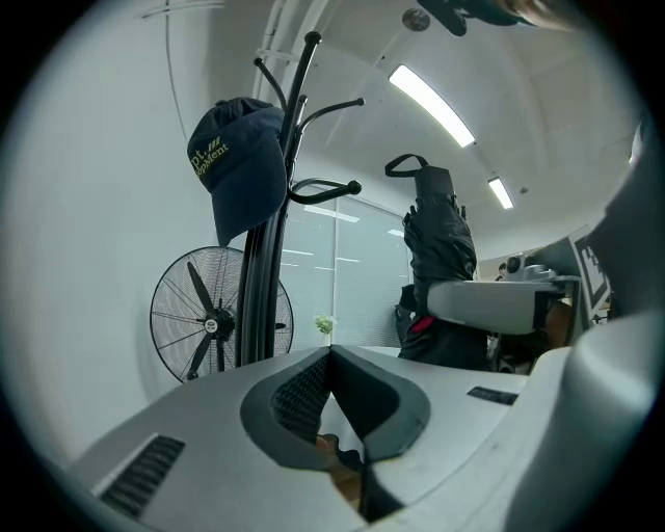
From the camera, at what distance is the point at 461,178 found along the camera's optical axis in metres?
2.100

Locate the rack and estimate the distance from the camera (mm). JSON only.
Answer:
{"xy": [272, 239], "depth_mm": 219}

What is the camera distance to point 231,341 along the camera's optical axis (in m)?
0.689

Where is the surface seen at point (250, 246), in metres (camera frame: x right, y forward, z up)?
(-0.114, 0.204, 0.027)

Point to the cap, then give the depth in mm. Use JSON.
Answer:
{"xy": [237, 170], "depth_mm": 151}

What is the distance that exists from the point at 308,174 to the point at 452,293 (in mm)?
1957

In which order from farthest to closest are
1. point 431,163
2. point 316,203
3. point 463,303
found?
1. point 431,163
2. point 316,203
3. point 463,303

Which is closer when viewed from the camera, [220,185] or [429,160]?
[220,185]

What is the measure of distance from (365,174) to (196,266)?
7.296 ft

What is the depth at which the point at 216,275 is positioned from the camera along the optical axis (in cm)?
71.1

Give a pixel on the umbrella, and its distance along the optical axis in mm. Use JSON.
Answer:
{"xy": [439, 235], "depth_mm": 99}

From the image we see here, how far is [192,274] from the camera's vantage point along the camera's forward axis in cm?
65.1

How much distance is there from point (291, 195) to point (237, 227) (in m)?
0.107

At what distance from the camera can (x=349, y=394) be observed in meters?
0.079

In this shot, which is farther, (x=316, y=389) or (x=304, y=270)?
(x=304, y=270)

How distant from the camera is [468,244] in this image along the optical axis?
0.091 m

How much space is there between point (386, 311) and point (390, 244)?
834 millimetres

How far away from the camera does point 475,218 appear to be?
106.35 inches

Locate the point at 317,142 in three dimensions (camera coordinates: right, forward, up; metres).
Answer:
(-0.200, 1.719, 1.603)

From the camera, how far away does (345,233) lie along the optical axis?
1709 mm
